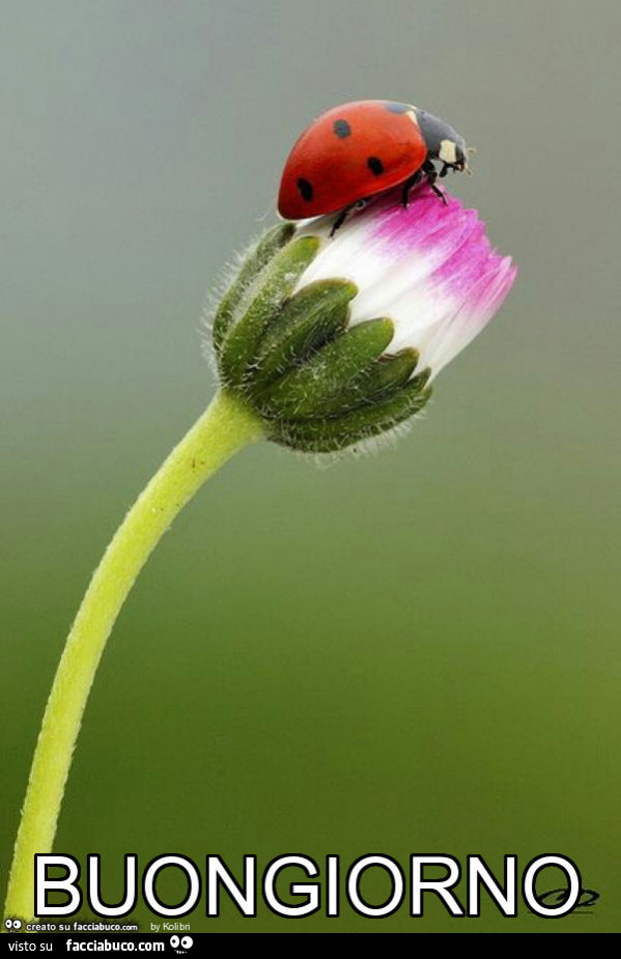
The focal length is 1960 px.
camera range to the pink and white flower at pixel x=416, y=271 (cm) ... 7
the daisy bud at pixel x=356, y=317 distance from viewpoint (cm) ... 7
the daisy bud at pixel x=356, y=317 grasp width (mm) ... 8
